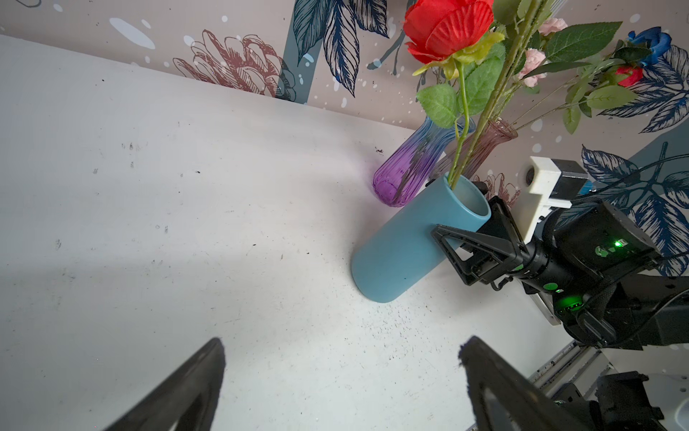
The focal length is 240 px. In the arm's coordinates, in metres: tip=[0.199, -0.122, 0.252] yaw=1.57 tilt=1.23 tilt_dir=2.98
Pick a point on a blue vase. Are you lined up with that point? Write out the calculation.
Blue vase: pixel (398, 257)
Where the gripper would land if lowered vertically: (244, 410)
Offset right in the image ≈ 0.150 m
Offset up in the image ≈ 0.152 m
Image right, in the arm's axes = (cos(yaw), sin(yaw)) = (cos(1.57), sin(1.57)) = (0.001, 1.000)
Image up, in the arm's axes = (-sin(yaw), cos(yaw)) = (-1.000, 0.001)
Move = offset right · image right + offset up · image up = 0.150 · (0.001, 1.000) + 0.152 · (-1.000, 0.001) = (-0.152, 0.150) m
Goal = tip + move = (0.199, -0.122) + (-0.152, 0.150) = (0.047, 0.028) m
Length of the move = √((-0.152)² + 0.150²) = 0.214 m
Lined up (within 0.02 m)? 0.214 ≥ 0.02, so no
